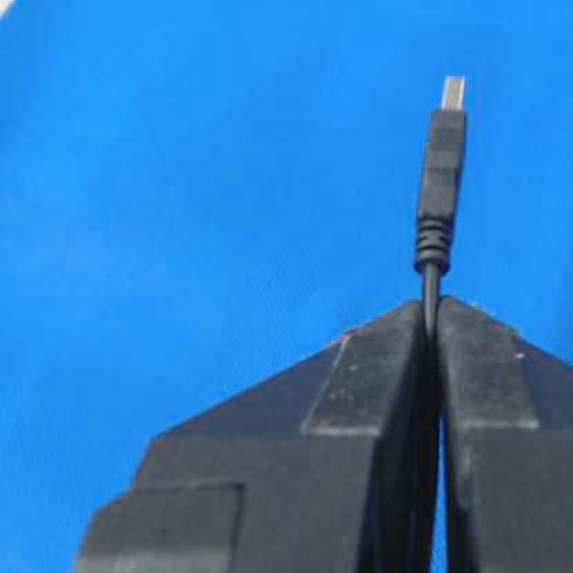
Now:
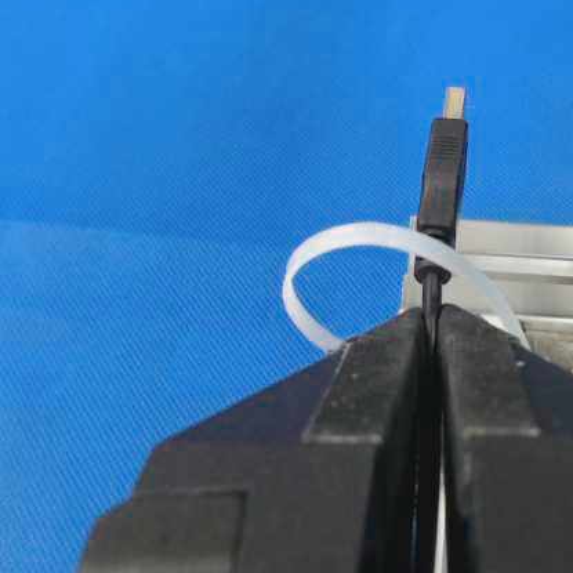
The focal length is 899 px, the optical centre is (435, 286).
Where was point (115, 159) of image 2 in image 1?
out of view
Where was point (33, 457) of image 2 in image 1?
[570, 79]
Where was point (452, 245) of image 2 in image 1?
moved
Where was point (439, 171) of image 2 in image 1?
moved
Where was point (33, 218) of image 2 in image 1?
out of view
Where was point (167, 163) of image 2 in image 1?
out of view
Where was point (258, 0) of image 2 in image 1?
out of view
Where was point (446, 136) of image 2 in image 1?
moved
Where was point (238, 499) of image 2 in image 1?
on the gripper
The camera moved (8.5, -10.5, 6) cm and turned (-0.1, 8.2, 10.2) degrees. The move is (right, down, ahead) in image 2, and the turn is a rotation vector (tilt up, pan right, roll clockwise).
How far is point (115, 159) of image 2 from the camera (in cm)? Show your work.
Match in image 1: out of view, so can't triangulate
Depth ≈ 25.8 cm
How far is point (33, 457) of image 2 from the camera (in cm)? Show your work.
Match in image 1: (570, 79)
Lens distortion: small
With the camera's turn undone = (570, 79) rotated by (0.1, -8.2, -10.2) degrees = (403, 70)
Disparity in y = 70 - 457 = -387 px
Pixels from centre = 70 - 286 = -216 px
Depth = (focal length · move down - pixels from centre · move ahead) / disparity = (899 · (-10.5) - (-216) · 6) / (-387) = (-9439.5 - (-1296)) / (-387) = -8143.5 / (-387) = 21.0 cm
